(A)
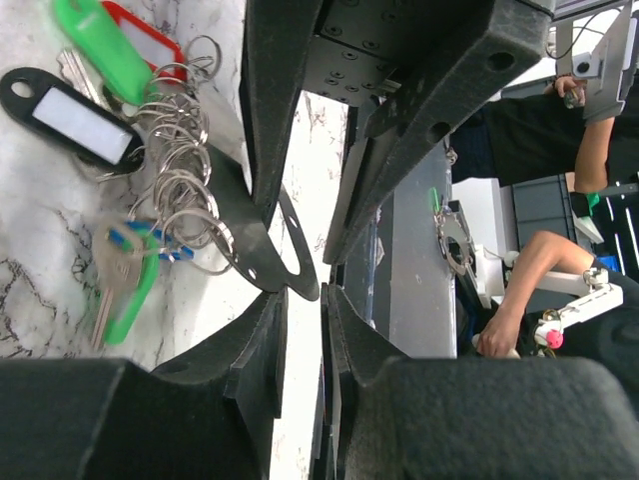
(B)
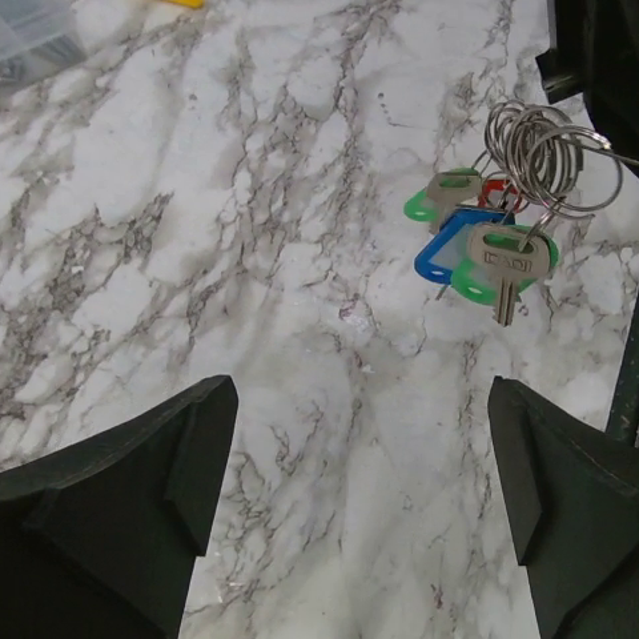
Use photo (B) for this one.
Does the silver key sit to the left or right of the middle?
right
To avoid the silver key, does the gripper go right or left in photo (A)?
right
